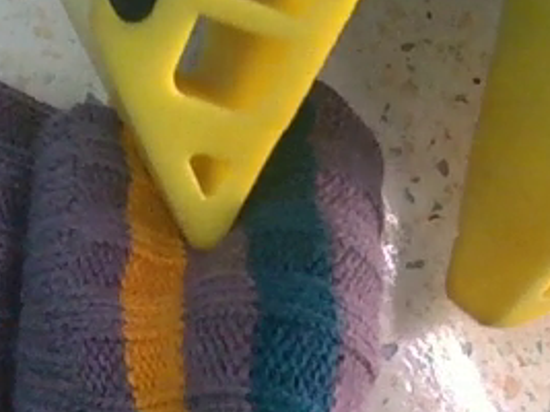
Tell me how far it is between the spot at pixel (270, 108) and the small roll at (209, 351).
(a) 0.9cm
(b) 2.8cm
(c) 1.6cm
(b)
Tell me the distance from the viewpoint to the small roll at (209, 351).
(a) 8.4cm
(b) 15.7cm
(a)
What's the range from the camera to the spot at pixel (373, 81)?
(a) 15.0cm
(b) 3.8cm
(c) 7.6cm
(a)
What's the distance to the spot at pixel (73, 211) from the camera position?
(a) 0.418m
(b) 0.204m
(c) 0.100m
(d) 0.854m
(c)
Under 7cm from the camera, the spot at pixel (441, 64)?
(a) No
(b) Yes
(a)
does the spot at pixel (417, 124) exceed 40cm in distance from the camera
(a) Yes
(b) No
(b)
